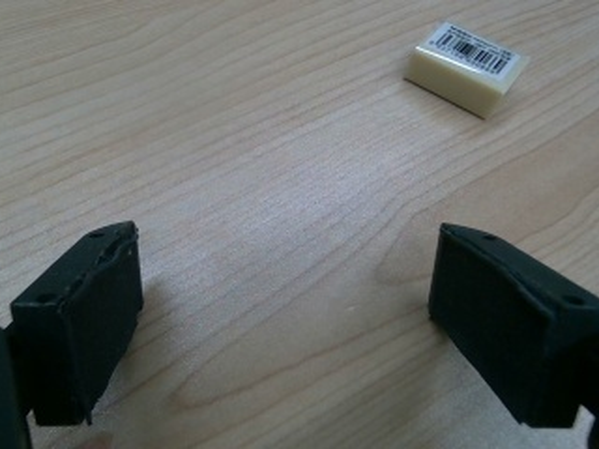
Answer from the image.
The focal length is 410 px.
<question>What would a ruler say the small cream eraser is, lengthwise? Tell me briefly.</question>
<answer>Somewhere around 32 millimeters.</answer>
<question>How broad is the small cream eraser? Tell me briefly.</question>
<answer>That'd be about 22 millimeters.</answer>
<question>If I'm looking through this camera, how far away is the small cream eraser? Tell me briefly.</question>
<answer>Maybe 130 millimeters.</answer>
